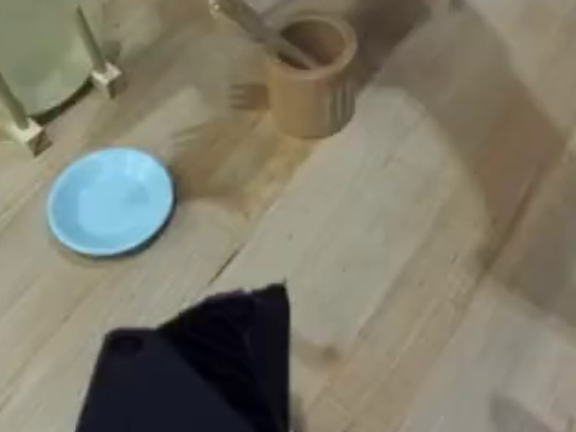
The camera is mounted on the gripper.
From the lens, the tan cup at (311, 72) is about 41.8 centimeters away.
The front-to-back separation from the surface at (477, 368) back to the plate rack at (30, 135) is 8.1 centimeters.
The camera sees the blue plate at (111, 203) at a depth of 43.1 centimeters.
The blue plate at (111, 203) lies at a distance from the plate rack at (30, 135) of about 7.4 centimeters.
